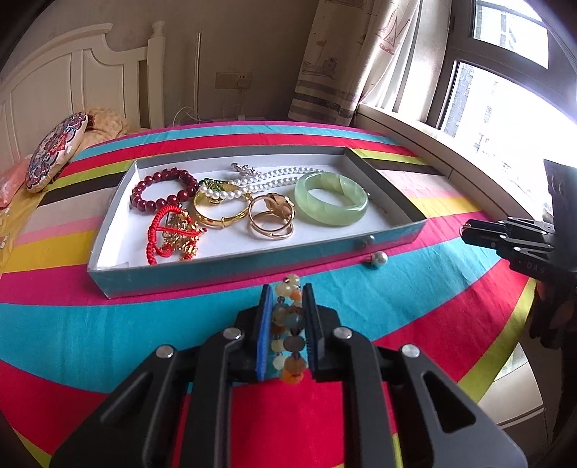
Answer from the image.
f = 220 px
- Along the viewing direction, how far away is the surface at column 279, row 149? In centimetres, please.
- 27.5 cm
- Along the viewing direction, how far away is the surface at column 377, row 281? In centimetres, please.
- 17.1 cm
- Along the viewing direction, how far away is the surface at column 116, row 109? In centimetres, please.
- 69.4 cm
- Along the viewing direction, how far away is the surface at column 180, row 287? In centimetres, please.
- 13.8 cm
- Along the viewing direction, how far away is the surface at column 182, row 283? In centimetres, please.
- 13.5 cm
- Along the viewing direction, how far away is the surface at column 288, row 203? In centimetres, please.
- 18.5 cm
